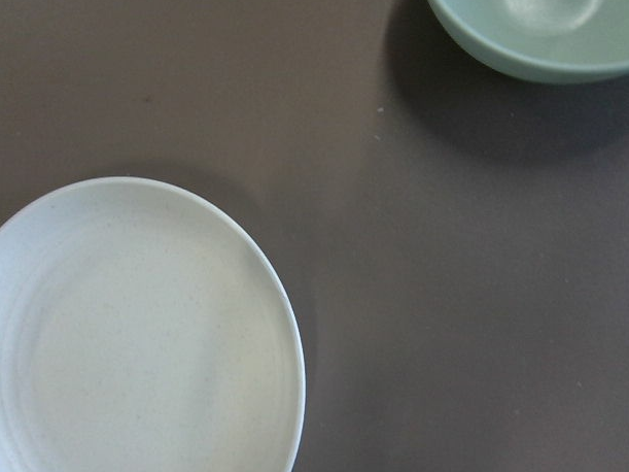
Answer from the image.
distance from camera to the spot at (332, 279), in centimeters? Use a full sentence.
From the lens, the spot at (332, 279) is about 25.6 cm away.
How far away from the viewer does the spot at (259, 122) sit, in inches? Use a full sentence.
Along the camera's viewing axis, the spot at (259, 122) is 10.7 in out.
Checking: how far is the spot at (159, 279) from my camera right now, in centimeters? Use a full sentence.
The distance from the camera to the spot at (159, 279) is 26.4 cm.
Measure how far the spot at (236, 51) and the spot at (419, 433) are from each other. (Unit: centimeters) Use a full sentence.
The estimated distance from the spot at (419, 433) to the spot at (236, 51) is 23.3 cm.
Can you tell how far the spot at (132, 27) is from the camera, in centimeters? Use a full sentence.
The z-distance from the camera to the spot at (132, 27) is 29.1 cm.
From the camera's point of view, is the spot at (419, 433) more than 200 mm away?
yes
